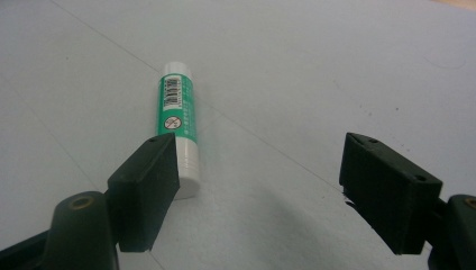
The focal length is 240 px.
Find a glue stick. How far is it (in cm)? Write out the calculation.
Pixel: (175, 113)
Edge pixels: (157, 132), (194, 129)
Size in pixels = sqrt((194 - 157)^2 + (132 - 129)^2) = 37 px
True size: about 2.1 cm
Depth = focal length * true size / size in pixels = 240 * 2.1 / 37 = 13.6 cm
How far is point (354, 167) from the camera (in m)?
0.089
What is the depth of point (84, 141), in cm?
16.2
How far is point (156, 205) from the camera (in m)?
0.076
